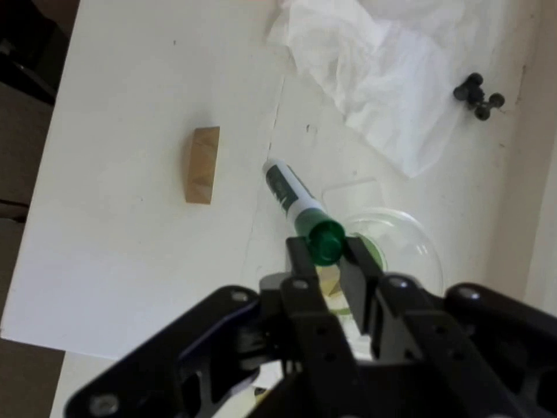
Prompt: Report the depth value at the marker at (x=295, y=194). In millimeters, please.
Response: ~206 millimetres

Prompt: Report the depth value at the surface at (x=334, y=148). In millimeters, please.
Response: ~383 millimetres

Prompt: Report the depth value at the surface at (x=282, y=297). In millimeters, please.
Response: ~123 millimetres

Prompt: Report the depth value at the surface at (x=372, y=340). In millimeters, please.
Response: ~135 millimetres

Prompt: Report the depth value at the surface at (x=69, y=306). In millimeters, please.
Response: ~337 millimetres

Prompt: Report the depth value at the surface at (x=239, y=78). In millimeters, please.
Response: ~367 millimetres

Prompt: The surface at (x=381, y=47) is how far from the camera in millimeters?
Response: ~387 millimetres

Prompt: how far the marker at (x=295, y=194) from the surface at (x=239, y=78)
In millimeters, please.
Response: ~197 millimetres

